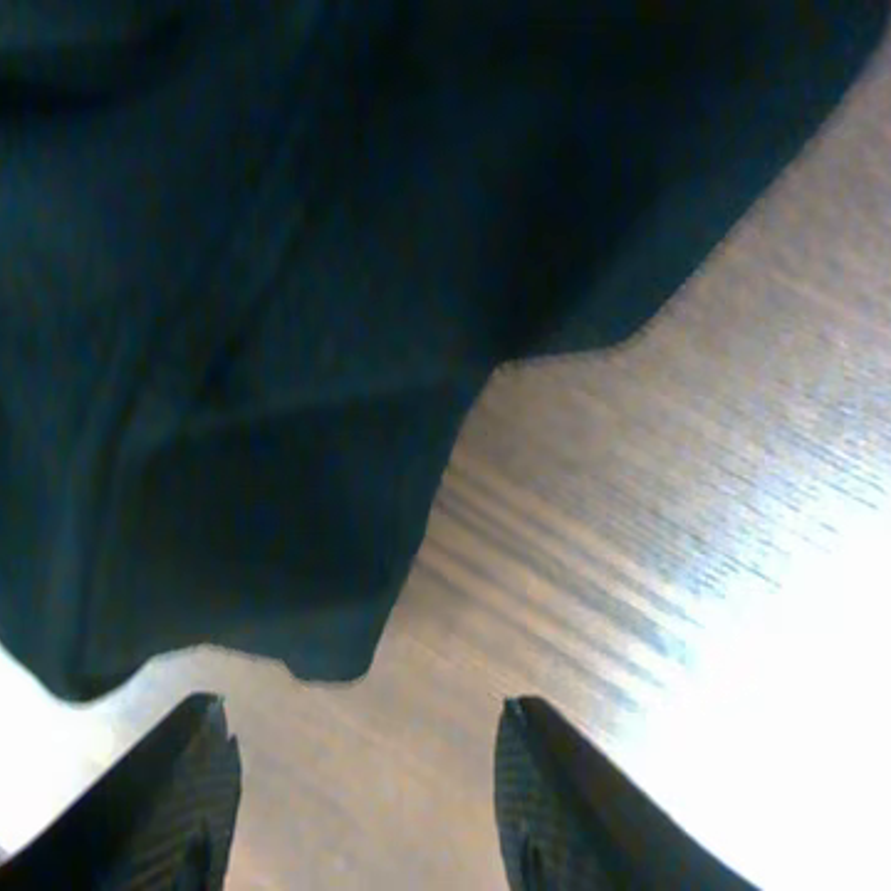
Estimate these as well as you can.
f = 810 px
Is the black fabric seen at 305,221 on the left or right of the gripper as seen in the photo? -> left
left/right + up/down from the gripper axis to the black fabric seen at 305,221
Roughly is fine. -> 1 centimetre to the left, 4 centimetres up
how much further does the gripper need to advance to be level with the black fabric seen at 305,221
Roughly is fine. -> roughly 9 centimetres
